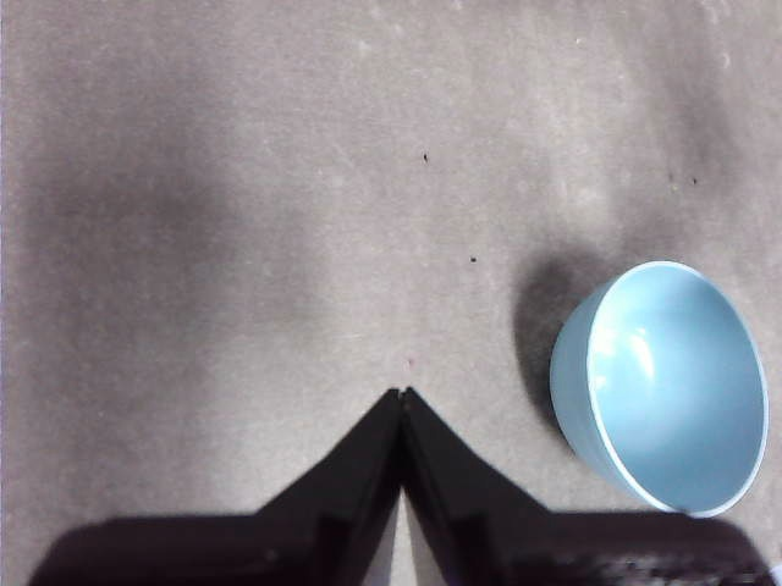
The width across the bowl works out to 0.114 metres.
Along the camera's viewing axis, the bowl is 0.317 metres out.
